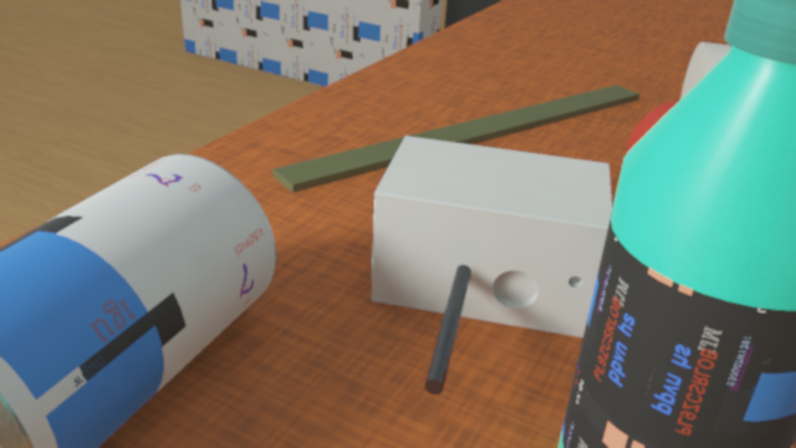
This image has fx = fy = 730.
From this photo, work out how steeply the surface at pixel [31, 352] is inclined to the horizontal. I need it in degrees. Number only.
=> 46
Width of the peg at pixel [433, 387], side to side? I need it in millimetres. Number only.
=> 6
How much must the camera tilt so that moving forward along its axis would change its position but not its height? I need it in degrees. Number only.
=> 30
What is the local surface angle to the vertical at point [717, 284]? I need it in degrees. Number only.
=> 0
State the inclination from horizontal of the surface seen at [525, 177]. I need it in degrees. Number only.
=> 0
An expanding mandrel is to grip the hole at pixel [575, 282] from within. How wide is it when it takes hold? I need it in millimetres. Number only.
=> 5
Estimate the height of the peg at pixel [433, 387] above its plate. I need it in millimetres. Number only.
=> 70
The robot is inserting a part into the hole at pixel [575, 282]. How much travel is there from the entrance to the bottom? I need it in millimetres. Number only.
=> 3
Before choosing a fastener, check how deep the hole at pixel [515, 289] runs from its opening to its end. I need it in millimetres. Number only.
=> 4
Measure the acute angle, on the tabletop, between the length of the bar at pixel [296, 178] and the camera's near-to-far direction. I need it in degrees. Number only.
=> 52
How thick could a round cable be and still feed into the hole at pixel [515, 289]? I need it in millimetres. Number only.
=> 18
